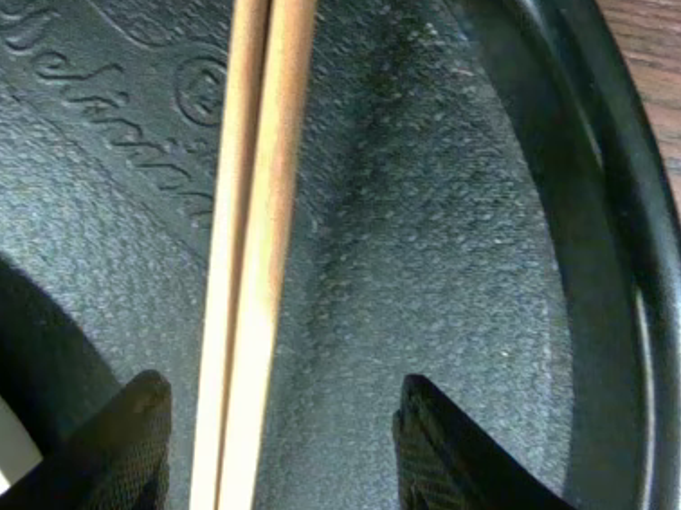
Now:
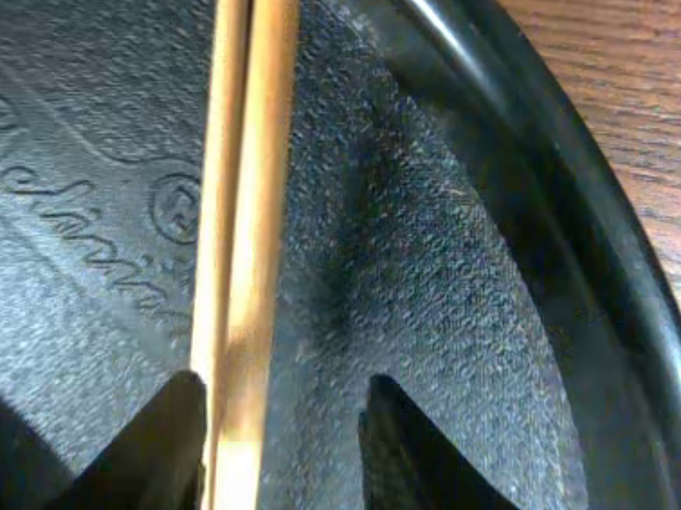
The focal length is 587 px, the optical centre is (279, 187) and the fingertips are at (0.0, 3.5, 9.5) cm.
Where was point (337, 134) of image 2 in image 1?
[357, 16]
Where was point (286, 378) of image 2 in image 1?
[300, 254]
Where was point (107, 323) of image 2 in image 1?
[131, 205]
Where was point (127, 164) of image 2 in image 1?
[154, 48]
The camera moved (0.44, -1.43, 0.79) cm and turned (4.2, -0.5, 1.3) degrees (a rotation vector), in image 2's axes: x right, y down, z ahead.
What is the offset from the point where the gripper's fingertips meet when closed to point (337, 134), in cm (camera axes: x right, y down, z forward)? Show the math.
In image 1: (357, 16)
Lens distortion: small
Without the rotation = (357, 16) rotated by (-4.2, 0.5, -1.3) degrees = (357, 60)
Parallax in y = 60 − 134 = -74 px
Pixels from centre = 60 − 187 = -127 px
Depth = (focal length × move down − pixels from centre × move ahead) ÷ parallax = (587 × (-1.43) − (-127) × 0.79) ÷ (-74) = (-839.41 − (-100.33)) ÷ (-74) = -739.08 ÷ (-74) = 10.0 cm
Right of the camera = (x − centre x) × depth ÷ focal length = (337 − 279) × 10.0 ÷ 587 = 1.0 cm
Down from the camera = (y − centre y) × depth ÷ focal length = (134 − 187) × 10.0 ÷ 587 = -0.9 cm
From the fingertips = (right, down, depth) − fingertips = (1.0, -0.9, 10.0) − (0.0, 3.5, 9.5) = (1.0, -4.4, 0.5) cm
Between the fingers? no
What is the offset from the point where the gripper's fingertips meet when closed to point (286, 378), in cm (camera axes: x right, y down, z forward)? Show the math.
In image 1: (300, 254)
Lens distortion: small
Without the rotation = (300, 254) rotated by (-4.2, 0.5, -1.3) degrees = (307, 298)
Parallax in y = 298 − 378 = -80 px
Pixels from centre = 298 − 187 = 111 px
Depth = (focal length × move down − pixels from centre × move ahead) ÷ parallax = (587 × (-1.43) − 111 × 0.79) ÷ (-80) = (-839.41 − 87.69) ÷ (-80) = -927.1 ÷ (-80) = 11.6 cm
Right of the camera = (x − centre x) × depth ÷ focal length = (286 − 279) × 11.6 ÷ 587 = 0.1 cm
Down from the camera = (y − centre y) × depth ÷ focal length = (378 − 187) × 11.6 ÷ 587 = 3.8 cm
From the fingertips = (right, down, depth) − fingertips = (0.1, 3.8, 11.6) − (0.0, 3.5, 9.5) = (0.1, 0.3, 2.1) cm
Between the fingers? no
